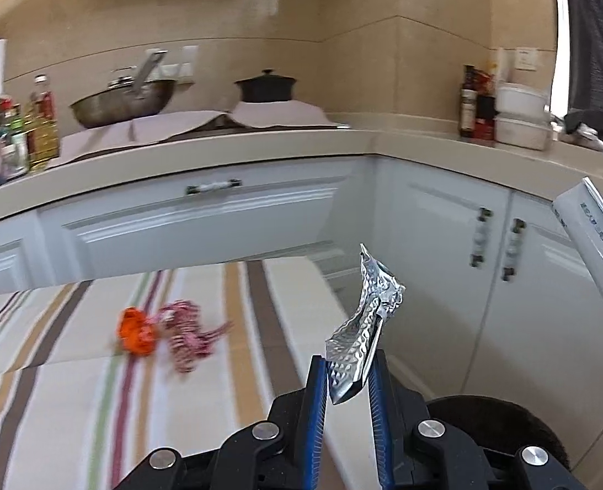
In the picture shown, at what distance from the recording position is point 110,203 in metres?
0.609

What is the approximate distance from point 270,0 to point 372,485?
1.440m

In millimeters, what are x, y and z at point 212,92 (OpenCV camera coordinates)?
(-335, -555, 1121)

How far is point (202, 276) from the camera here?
0.477 m

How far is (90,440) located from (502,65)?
1314mm

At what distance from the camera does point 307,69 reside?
4.044 ft

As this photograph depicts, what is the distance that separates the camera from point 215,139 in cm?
65.0

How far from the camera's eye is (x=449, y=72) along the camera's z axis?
92.3 cm

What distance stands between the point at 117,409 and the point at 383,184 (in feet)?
2.521

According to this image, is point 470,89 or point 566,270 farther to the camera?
point 470,89

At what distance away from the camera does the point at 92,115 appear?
0.711 m

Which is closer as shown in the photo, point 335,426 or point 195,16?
point 335,426

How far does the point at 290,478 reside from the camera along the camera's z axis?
61 mm

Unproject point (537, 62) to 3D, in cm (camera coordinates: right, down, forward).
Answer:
(74.8, -64.8, 80.6)

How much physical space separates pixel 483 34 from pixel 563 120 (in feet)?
1.472

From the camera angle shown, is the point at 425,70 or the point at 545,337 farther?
the point at 425,70

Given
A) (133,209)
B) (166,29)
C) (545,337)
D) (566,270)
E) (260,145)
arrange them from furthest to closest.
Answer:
(166,29)
(260,145)
(133,209)
(545,337)
(566,270)

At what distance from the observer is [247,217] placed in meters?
0.757

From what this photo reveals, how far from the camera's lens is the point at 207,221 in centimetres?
71.8

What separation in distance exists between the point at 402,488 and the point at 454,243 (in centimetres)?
67.3

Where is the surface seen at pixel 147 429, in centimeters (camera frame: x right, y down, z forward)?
(-12.9, 14.0, 22.1)

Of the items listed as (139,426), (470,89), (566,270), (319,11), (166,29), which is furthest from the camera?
(319,11)

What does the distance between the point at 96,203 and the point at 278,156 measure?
398 millimetres
